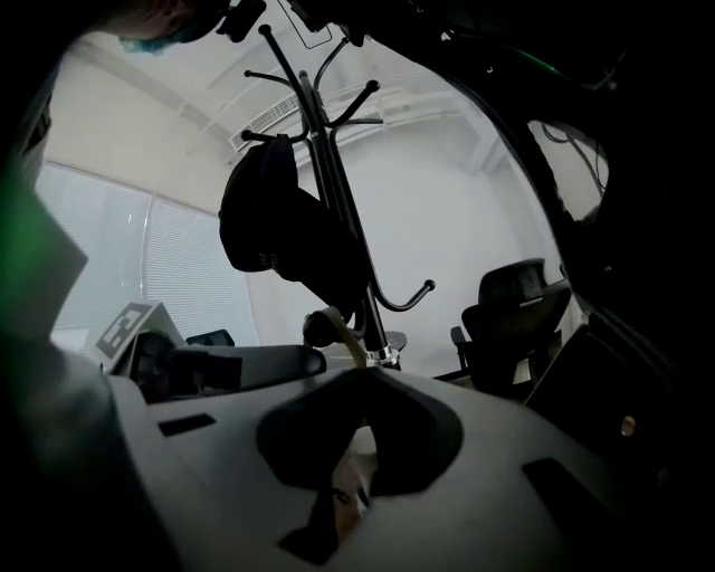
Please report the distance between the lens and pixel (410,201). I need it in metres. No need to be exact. 1.6 m
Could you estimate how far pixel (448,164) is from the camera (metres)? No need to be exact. 1.5 m
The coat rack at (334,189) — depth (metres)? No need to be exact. 0.2 m
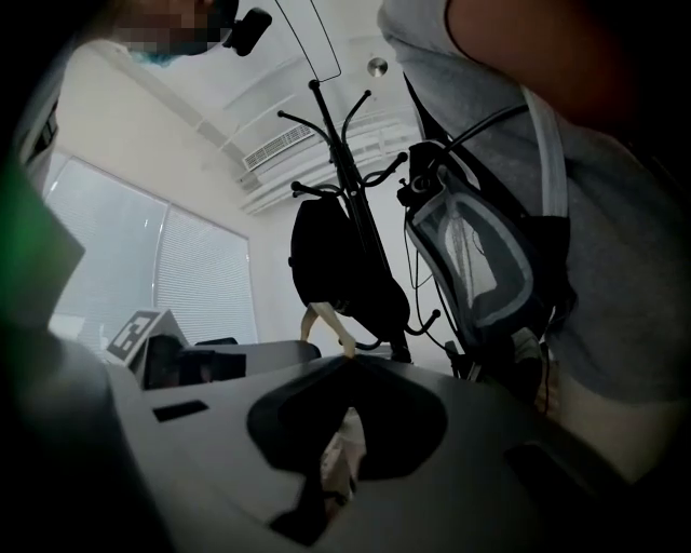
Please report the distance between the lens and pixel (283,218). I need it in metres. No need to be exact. 2.3 m
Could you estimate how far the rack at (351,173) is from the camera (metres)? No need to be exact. 0.3 m
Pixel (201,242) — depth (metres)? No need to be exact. 1.3 m
